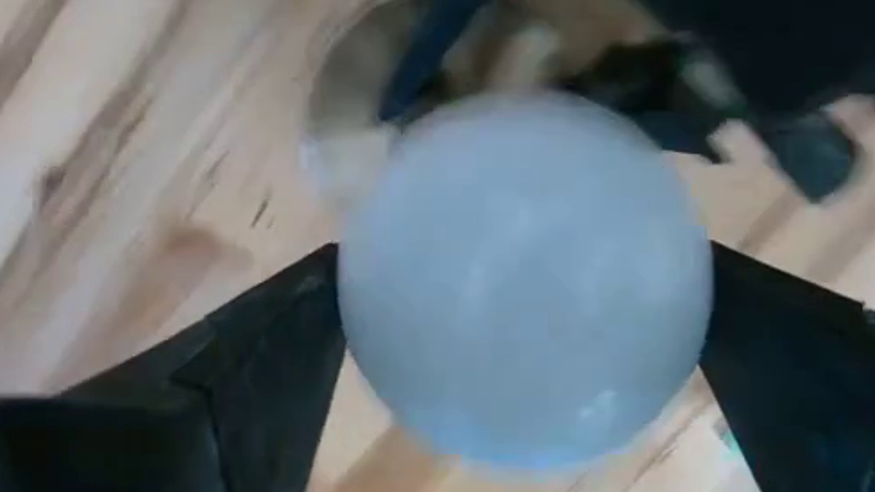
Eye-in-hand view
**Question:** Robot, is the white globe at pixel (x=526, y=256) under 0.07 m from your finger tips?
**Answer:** Yes.

